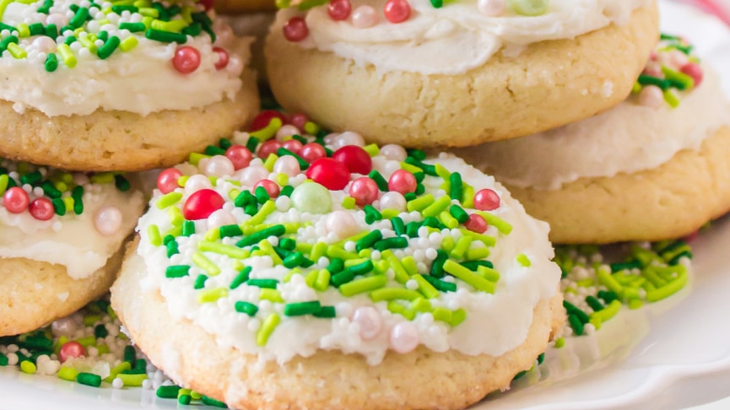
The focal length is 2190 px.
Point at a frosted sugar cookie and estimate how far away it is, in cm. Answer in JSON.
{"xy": [337, 279], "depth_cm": 35.0}
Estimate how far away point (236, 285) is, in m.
0.352
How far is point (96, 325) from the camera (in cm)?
38.1
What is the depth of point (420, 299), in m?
0.349
